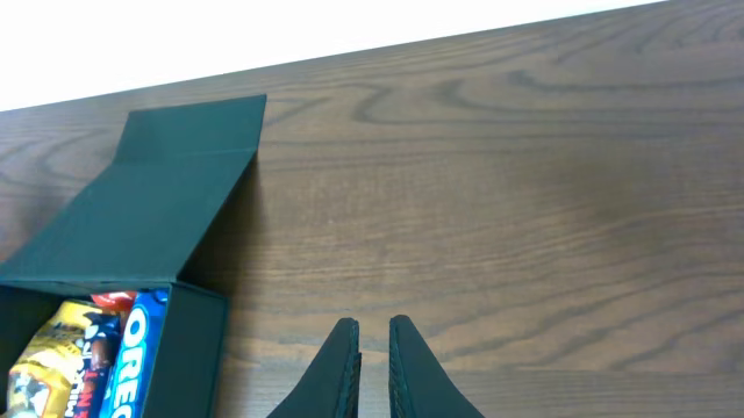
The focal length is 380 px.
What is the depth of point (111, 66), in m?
0.499
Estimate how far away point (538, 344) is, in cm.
29.2
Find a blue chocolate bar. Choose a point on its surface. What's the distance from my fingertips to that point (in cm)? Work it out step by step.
Where the fingertips would meet: pixel (367, 345), depth ~ 9.5 cm
Blue chocolate bar: pixel (128, 383), depth ~ 27.7 cm
Ahead = object depth - fingertip depth = 27.7 - 9.5 = 18.2 cm
Right of the fingertips ~ -17.8 cm
Down from the fingertips ~ 9.7 cm
Total distance = sqrt(ahead**2 + right**2 + down**2) = sqrt(18.2**2 + (-17.8)**2 + 9.7**2) = 27.2 cm
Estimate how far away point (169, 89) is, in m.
0.502
